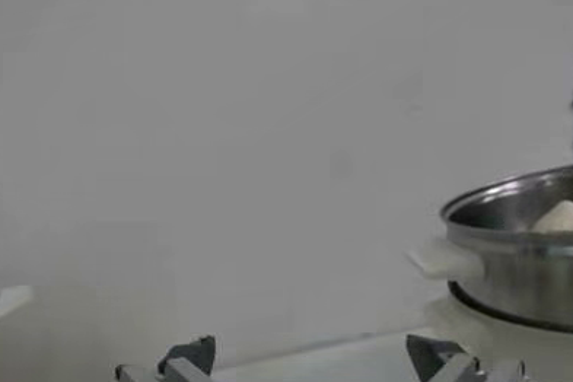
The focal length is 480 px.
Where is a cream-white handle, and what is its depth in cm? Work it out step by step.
Position in the image: (449, 263)
Opposite edges: (410, 259), (481, 259)
Size in pixels = 481 − 410 = 71 px
Real size ≈ 6.2 cm
Depth = focal length × real size ÷ size in pixels = 480 × 6.2 ÷ 71 = 41.9 cm
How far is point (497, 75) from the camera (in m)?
0.680
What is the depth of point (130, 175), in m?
0.718
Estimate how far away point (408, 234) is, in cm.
72.9
